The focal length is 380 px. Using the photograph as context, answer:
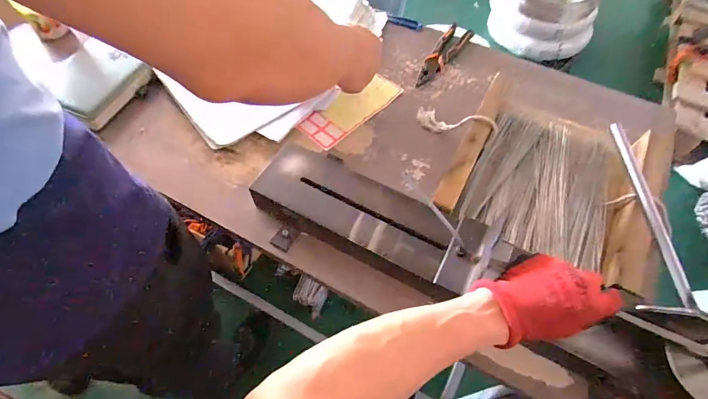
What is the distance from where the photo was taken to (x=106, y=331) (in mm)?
418

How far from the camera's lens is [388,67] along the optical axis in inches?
29.15

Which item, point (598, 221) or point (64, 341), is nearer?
point (64, 341)

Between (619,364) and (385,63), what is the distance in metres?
0.598

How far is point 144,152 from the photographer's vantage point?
59.9cm

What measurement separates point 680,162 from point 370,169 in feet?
5.240

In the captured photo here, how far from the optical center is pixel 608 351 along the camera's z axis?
0.426 meters

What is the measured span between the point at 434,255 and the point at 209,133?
39.4cm

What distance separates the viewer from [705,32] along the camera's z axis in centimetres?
165.8

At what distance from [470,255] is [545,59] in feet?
5.408

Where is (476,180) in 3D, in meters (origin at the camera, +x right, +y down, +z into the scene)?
(0.183, -0.029, 0.569)

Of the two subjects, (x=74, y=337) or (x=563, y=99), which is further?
(x=563, y=99)

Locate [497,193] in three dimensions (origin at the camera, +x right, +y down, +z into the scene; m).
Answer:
(0.212, -0.009, 0.564)

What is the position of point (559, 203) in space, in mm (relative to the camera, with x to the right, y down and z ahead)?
(297, 6, 551)

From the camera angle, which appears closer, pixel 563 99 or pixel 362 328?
pixel 362 328

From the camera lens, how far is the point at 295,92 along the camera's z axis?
29.9 cm

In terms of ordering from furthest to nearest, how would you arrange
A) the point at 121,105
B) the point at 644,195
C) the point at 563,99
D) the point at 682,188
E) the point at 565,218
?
the point at 682,188, the point at 563,99, the point at 121,105, the point at 565,218, the point at 644,195

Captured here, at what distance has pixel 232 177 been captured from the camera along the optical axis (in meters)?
0.589

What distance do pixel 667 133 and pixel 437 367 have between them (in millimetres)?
576

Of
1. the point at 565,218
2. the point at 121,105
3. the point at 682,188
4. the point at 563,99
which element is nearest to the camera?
the point at 565,218

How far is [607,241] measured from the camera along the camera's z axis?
52.5 cm

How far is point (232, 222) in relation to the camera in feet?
1.786

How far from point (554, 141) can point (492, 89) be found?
129mm
